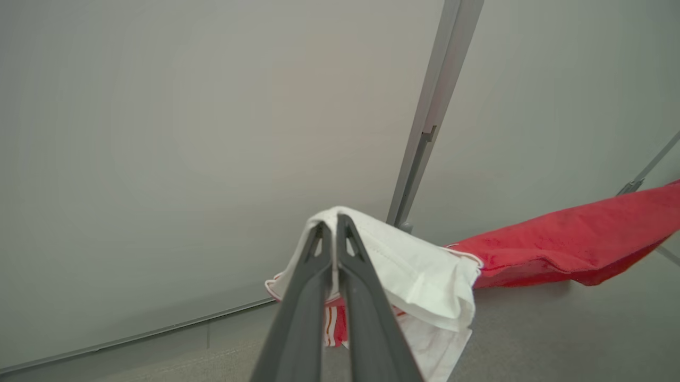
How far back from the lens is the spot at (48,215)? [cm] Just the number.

27.8

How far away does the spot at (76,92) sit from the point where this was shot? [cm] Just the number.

22.6

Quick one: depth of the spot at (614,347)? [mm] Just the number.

358

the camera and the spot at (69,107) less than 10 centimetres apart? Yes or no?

no

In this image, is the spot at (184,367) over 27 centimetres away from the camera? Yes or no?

yes

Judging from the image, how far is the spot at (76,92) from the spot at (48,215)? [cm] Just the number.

15.6

